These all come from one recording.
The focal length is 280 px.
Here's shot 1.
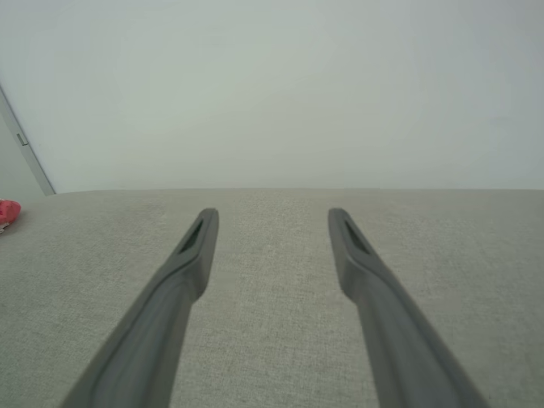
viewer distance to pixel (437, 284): 25 centimeters
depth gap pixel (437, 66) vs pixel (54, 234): 7 centimeters
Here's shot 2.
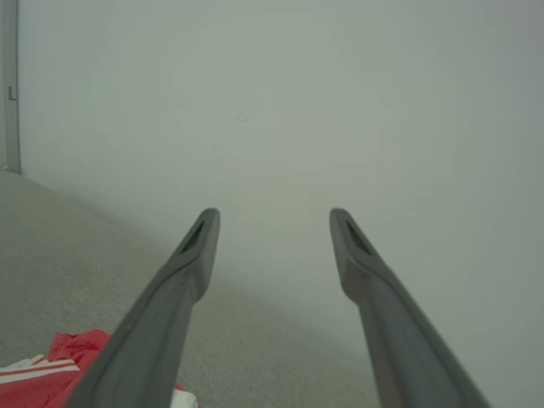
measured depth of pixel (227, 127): 54 centimeters
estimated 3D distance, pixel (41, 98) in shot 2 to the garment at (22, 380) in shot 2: 76 centimeters
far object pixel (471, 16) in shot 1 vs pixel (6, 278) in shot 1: Pixel (471, 16) in shot 1
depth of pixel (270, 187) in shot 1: 69 centimeters
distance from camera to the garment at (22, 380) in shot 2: 21 centimeters
